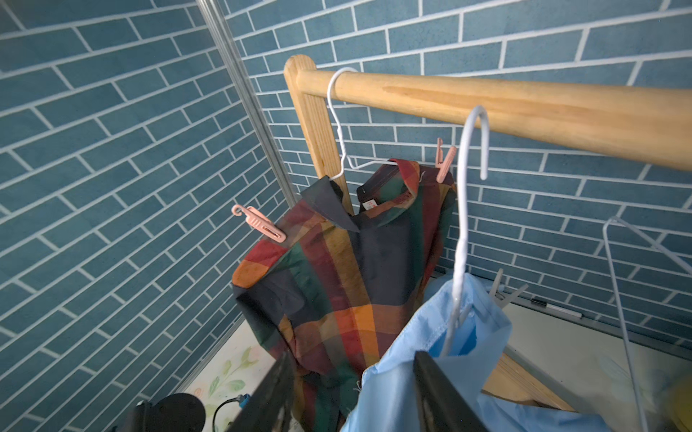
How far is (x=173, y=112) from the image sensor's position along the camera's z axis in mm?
558

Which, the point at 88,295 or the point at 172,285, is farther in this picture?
the point at 172,285

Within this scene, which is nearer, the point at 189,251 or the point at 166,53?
the point at 166,53

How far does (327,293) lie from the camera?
0.41 metres

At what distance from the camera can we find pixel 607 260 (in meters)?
0.47

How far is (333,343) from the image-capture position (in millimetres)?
443

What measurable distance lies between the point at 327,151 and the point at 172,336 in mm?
644

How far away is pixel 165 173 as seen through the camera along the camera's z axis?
568 millimetres

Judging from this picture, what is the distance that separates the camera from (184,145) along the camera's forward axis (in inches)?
23.17

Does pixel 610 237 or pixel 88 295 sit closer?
pixel 610 237

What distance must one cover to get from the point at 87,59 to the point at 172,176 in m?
0.23

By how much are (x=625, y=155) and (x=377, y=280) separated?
1.075ft

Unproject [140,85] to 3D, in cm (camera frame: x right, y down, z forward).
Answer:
(-43.1, -26.6, 50.0)

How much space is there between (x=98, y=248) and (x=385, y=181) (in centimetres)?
59.3

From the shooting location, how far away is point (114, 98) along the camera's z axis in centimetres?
47.3

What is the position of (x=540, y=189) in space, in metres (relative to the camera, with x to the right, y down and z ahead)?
(0.360, -0.061, 0.459)

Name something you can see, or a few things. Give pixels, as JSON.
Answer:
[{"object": "wire hanger", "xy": [338, 126]}]

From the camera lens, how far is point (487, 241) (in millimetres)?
590
